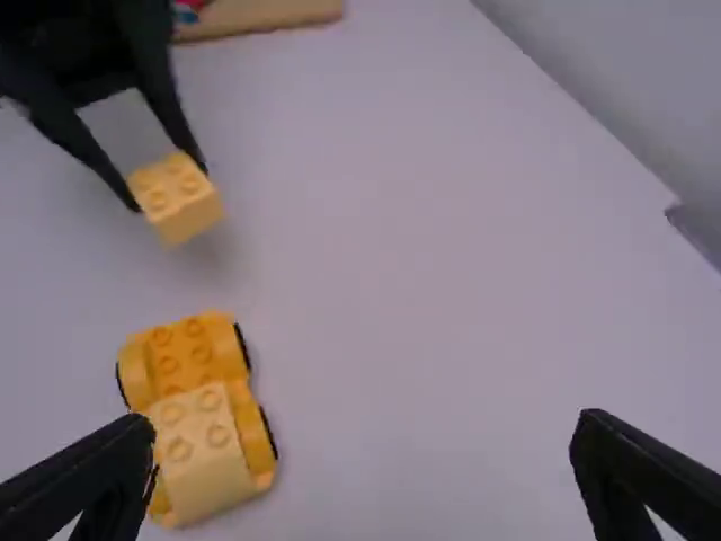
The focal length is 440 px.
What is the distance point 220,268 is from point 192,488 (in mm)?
135

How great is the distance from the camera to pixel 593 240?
32.8 centimetres

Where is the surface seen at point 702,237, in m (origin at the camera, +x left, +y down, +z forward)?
(-0.268, -0.030, 0.344)

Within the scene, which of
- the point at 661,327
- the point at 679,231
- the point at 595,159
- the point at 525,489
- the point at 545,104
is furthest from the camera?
the point at 545,104

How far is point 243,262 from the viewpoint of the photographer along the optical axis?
281mm

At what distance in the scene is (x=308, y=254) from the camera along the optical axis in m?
0.29

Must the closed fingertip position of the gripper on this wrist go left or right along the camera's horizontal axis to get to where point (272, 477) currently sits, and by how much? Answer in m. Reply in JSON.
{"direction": "left", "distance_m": 0.042}

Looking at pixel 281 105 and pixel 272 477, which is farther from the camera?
pixel 281 105

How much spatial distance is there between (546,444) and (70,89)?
31.5 cm

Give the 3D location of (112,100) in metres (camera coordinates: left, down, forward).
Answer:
(0.198, -0.139, 0.347)

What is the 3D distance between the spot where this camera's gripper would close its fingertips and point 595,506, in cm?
4.8

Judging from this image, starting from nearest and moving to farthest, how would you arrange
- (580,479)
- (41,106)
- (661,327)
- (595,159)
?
(580,479), (41,106), (661,327), (595,159)

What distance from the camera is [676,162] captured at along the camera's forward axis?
1.258ft

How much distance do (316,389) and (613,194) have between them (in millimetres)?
288

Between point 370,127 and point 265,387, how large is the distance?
0.753 ft

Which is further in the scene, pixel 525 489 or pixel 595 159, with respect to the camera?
pixel 595 159

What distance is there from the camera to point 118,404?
226 mm

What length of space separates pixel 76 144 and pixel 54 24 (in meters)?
0.05

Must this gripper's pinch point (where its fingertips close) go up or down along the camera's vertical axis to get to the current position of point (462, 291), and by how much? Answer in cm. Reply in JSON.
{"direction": "up", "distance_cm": 2.5}

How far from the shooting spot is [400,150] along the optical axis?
0.35 meters

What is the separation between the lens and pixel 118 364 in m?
0.21

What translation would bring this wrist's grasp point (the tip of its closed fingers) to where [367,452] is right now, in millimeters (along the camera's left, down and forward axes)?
(-2, 56, 132)

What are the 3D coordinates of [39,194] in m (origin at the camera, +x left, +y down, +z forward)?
(0.215, -0.054, 0.291)

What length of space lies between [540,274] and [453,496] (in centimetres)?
15.9

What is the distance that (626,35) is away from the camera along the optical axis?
1.275ft

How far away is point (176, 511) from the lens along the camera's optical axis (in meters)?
0.18
